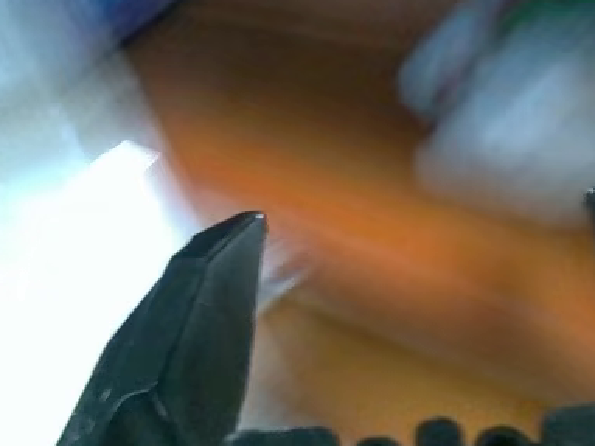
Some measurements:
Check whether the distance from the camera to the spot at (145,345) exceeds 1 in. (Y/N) Y.
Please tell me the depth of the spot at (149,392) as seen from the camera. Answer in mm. 71 mm.
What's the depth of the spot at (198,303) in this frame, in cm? 8.3 cm.
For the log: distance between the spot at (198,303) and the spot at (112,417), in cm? 1.9 cm.
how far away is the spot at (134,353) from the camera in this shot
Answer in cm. 7.6 cm.
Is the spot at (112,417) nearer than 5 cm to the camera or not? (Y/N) N.
